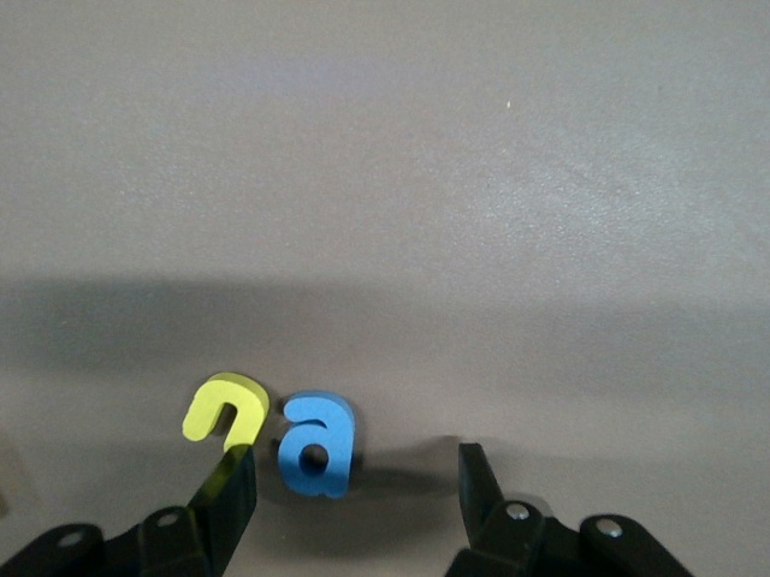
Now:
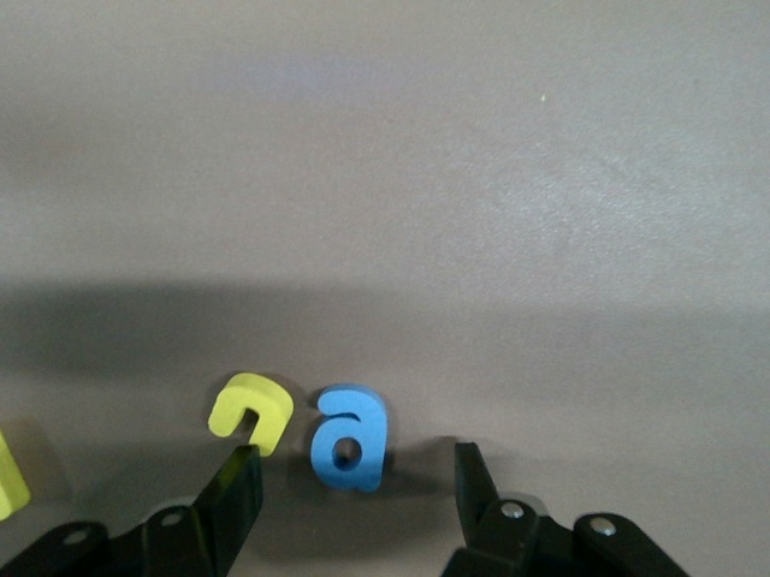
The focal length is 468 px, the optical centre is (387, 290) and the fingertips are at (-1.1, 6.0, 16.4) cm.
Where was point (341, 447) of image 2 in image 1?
[309, 453]
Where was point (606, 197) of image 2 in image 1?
[572, 203]
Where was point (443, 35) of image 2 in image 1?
[408, 41]
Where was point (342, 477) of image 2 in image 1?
[309, 483]
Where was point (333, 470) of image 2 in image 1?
[301, 476]
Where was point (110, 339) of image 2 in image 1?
[98, 335]
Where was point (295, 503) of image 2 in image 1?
[269, 507]
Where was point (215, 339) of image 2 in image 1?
[198, 336]
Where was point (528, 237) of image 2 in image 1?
[494, 243]
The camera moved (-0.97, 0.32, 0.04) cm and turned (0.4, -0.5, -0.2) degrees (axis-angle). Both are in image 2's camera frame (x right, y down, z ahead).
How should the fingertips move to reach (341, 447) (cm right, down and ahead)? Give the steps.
In image 1: (309, 453)
Lens distortion: small
Corrected for the turn = (309, 453) rotated by (-0.4, 0.5, 0.2) degrees = (312, 456)
Shift in x = 312 − 341 = -29 px
Pixels from centre = 312 − 387 = -75 px
Depth = (focal length × move right − pixels from centre × move ahead) ÷ shift = (468 × (-0.97) − (-75) × 0.04) ÷ (-29) = (-453.96 − (-3)) ÷ (-29) = -450.96 ÷ (-29) = 15.6 cm
Right of the camera = (x − centre x) × depth ÷ focal length = (341 − 387) × 15.6 ÷ 468 = -1.5 cm
Down from the camera = (y − centre y) × depth ÷ focal length = (447 − 290) × 15.6 ÷ 468 = 5.2 cm
Offset = (right, down, depth) − fingertips = (-1.5, 5.2, 15.6) − (-1.1, 6.0, 16.4) = (-0.4, -0.8, -0.8) cm
Would the fingertips close on that exact spot? yes
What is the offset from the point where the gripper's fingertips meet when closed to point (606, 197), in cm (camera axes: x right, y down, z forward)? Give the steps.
In image 1: (572, 203)
Lens distortion: small
Corrected for the turn = (572, 203) rotated by (-0.4, 0.5, 0.2) degrees = (577, 207)
Shift in x = 577 − 606 = -29 px
Pixels from centre = 577 − 387 = 190 px
Depth = (focal length × move right − pixels from centre × move ahead) ÷ shift = (468 × (-0.97) − 190 × 0.04) ÷ (-29) = (-453.96 − 7.6) ÷ (-29) = -461.56 ÷ (-29) = 15.9 cm
Right of the camera = (x − centre x) × depth ÷ focal length = (606 − 387) × 15.9 ÷ 468 = 7.4 cm
Down from the camera = (y − centre y) × depth ÷ focal length = (197 − 290) × 15.9 ÷ 468 = -3.2 cm
Offset = (right, down, depth) − fingertips = (7.4, -3.2, 15.9) − (-1.1, 6.0, 16.4) = (8.5, -9.2, -0.5) cm
Would the fingertips close on that exact spot? no
